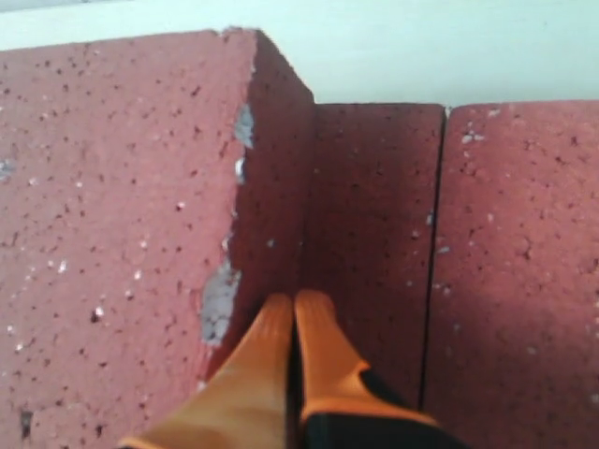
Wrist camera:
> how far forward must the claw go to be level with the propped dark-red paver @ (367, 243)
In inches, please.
1.0 in
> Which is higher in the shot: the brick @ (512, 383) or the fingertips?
the fingertips
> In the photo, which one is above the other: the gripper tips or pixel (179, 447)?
the gripper tips
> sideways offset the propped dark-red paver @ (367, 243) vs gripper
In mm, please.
22 mm right
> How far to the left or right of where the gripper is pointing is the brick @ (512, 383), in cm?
5.7 cm right
